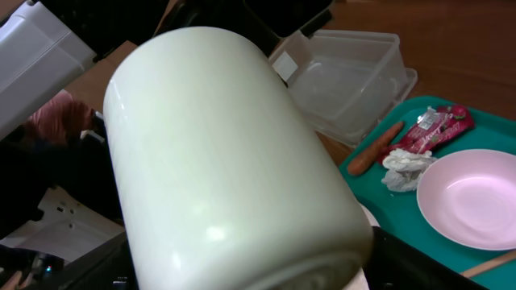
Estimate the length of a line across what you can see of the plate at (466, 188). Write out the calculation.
Actual span ≈ 11.4 cm
Edges: (466, 150), (466, 245)
Span in pixels = 245 − 150 = 95 px
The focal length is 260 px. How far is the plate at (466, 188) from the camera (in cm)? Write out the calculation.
Distance = focal length × actual span ÷ span in pixels = 260 × 11.4 ÷ 95 = 31.2 cm
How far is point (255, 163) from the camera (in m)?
0.07
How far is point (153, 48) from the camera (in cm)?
9.2
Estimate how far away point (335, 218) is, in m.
0.06
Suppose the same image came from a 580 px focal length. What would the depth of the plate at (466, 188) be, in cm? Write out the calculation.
Distance = focal length × actual span ÷ span in pixels = 580 × 11.4 ÷ 95 = 69.6 cm
